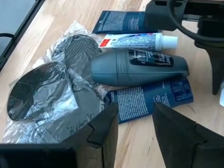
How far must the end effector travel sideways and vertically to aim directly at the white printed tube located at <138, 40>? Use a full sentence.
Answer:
In the wrist camera view, aligning the jaws with the white printed tube located at <138, 40> takes a move of 1 in right and 1 in up.
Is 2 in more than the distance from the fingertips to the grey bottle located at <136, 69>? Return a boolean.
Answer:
False
